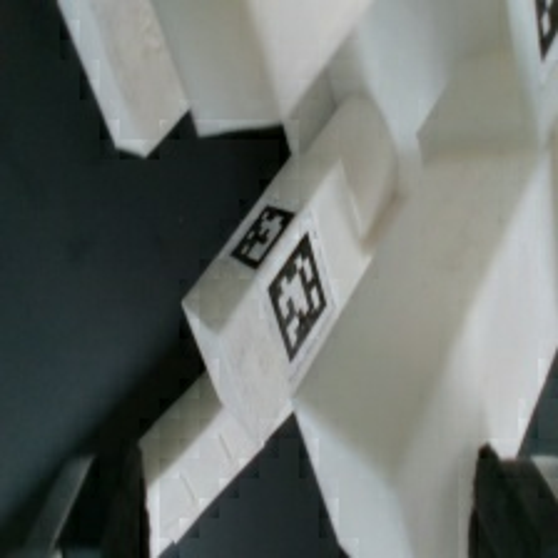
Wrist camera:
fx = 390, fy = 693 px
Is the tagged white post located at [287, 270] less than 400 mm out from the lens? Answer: yes
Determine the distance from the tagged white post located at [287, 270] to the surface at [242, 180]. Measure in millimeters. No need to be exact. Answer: ~41 mm
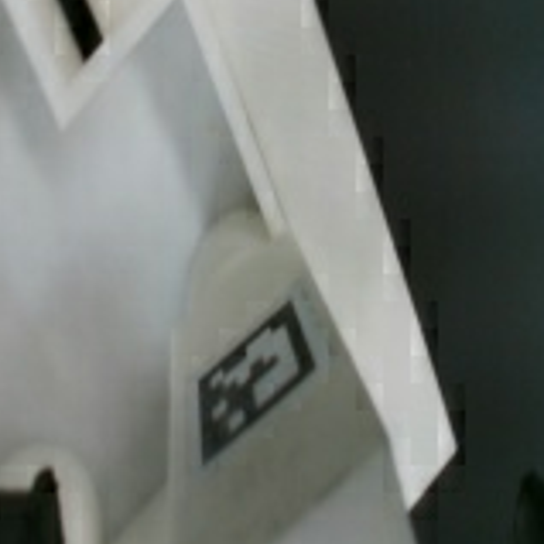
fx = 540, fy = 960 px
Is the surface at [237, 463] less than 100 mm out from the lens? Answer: yes
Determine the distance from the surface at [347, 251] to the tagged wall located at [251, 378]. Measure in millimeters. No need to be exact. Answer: ~45 mm
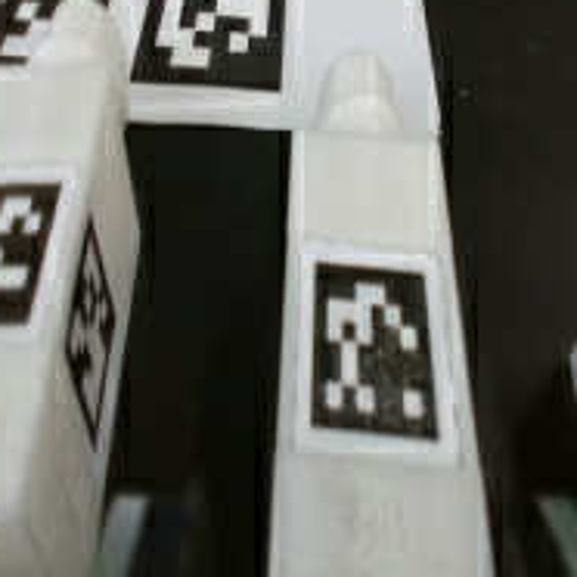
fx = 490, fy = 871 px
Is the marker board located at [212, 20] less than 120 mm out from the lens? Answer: no
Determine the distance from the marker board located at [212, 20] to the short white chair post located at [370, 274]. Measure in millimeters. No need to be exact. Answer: ~106 mm
